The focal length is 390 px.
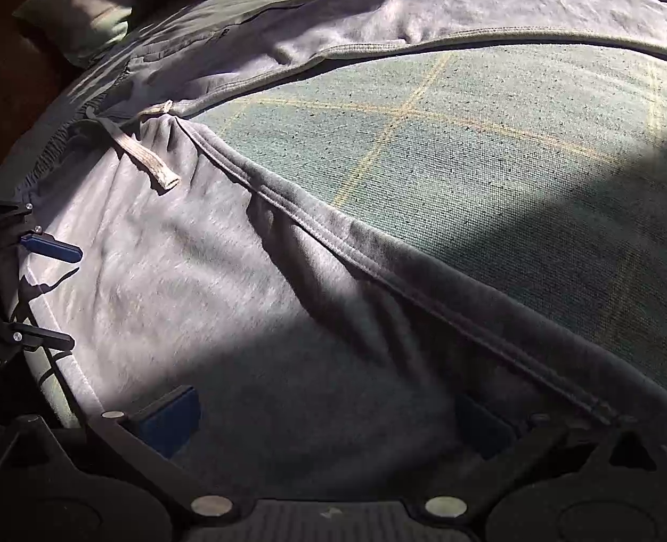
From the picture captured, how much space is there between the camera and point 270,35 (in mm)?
416

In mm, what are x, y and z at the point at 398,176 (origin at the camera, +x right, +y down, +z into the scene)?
(37, -54, 222)

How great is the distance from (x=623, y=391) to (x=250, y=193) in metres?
0.244

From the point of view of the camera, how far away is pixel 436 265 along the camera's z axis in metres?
0.178

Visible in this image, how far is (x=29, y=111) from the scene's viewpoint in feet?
3.023

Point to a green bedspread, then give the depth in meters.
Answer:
[477,158], 0.208 meters

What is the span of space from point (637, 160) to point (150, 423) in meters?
0.256

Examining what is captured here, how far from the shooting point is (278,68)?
1.117 ft

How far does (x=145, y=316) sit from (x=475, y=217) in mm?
214

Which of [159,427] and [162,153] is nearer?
[159,427]

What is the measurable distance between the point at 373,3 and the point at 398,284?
0.361 m

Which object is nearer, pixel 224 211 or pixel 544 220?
pixel 544 220

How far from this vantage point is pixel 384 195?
0.218m

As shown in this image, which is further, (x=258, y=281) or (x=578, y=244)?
(x=258, y=281)

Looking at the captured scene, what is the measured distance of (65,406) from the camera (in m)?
0.246

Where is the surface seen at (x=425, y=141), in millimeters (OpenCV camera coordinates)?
(56, -79, 228)

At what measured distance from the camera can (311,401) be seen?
179mm

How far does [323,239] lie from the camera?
0.691 ft
